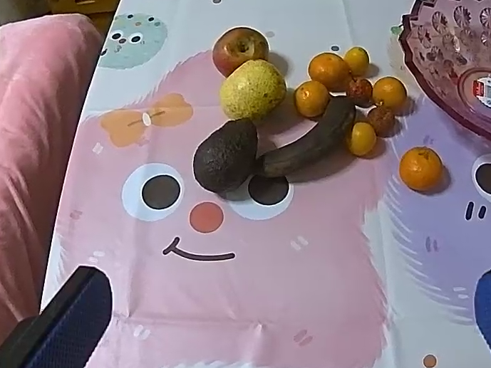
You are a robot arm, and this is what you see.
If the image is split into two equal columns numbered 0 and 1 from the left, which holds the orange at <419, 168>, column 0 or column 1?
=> column 1
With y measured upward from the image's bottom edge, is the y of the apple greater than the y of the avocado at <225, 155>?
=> yes
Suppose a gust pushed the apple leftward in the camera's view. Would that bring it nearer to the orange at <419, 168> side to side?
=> no
